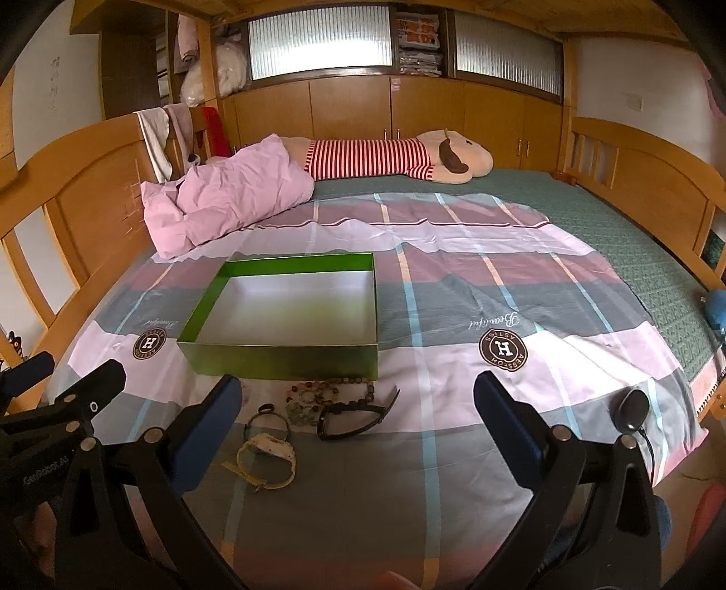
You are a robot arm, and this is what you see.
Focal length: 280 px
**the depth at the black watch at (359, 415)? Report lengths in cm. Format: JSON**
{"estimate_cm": 31.4}

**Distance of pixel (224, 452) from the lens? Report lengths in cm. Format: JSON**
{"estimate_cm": 26.9}

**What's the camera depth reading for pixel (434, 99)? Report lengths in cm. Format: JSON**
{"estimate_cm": 108.7}

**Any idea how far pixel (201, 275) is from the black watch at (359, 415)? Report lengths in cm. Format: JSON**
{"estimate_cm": 48.6}

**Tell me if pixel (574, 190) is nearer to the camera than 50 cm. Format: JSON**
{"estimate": false}

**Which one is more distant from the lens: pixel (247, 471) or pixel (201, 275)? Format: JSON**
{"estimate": "pixel (201, 275)"}

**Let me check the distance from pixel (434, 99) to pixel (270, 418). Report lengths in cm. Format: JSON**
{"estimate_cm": 144.1}

